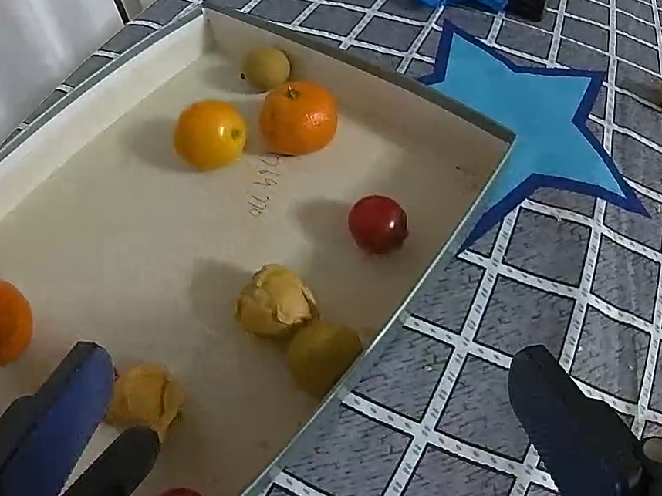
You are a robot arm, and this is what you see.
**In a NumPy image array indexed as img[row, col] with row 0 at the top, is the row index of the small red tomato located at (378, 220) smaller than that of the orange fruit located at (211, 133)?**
No.

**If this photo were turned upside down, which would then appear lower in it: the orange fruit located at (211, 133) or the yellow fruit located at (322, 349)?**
The orange fruit.

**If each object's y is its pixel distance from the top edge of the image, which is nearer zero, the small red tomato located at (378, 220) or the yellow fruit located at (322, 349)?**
The small red tomato.

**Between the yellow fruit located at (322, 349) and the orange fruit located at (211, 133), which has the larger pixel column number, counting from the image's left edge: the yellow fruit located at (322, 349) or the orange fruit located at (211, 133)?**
The yellow fruit.

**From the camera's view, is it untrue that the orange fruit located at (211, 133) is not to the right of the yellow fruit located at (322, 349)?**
No.

